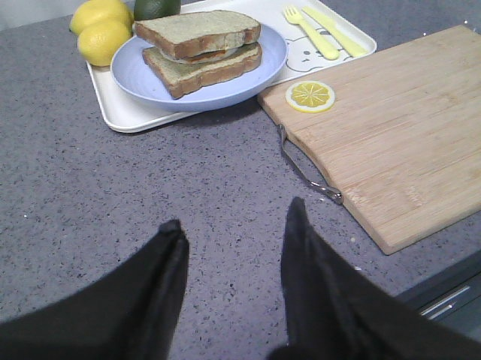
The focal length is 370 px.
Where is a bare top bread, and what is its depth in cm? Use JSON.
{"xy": [184, 35], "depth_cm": 42.4}
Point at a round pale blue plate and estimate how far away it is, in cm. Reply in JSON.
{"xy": [136, 79], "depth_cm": 48.8}
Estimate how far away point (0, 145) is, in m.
0.426
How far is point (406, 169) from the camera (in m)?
0.351
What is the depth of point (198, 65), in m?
0.453
